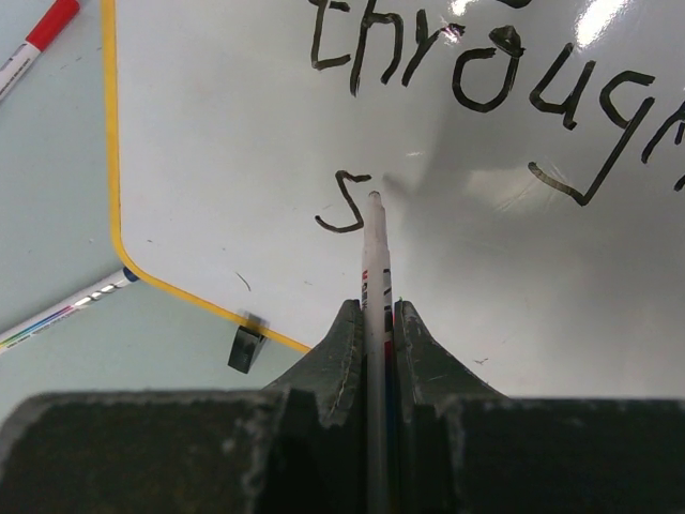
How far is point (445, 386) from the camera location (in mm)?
79

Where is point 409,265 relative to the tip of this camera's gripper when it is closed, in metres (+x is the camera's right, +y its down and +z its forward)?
(0.019, -0.014, 0.066)

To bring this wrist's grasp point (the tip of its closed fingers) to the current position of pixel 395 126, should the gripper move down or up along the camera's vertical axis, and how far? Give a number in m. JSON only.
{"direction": "up", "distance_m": 0.069}

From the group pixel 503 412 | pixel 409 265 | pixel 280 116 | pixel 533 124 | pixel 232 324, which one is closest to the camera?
pixel 503 412

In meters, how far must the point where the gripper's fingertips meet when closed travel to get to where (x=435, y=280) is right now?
0.073

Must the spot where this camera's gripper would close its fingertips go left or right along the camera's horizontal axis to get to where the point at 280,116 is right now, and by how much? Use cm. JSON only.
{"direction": "left", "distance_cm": 3.8}

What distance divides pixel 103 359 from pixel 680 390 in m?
0.318

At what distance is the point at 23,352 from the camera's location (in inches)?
11.57

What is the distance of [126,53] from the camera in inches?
7.90

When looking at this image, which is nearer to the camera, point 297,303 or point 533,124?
point 533,124

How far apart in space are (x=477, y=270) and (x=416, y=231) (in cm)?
3.3

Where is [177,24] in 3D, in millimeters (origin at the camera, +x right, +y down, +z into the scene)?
(-65, -92, 187)

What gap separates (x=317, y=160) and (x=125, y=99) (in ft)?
0.301

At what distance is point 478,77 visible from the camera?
0.160 meters

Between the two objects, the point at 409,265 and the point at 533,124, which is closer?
the point at 533,124

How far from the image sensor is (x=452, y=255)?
20.4 centimetres

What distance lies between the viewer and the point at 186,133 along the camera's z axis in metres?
0.214

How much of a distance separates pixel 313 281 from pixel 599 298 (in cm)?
13.6

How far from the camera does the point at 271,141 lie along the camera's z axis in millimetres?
202

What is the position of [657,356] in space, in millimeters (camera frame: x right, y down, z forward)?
(145, 46, 198)

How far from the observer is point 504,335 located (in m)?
0.219

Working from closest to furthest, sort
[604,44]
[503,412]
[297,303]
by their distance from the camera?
[503,412]
[604,44]
[297,303]

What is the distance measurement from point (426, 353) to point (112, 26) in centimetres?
18.9

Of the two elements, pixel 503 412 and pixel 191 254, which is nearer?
pixel 503 412

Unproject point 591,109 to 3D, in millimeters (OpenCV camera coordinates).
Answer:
(87, -52, 153)

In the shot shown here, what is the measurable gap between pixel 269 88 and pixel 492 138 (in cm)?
9.1

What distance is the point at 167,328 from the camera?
0.294 m
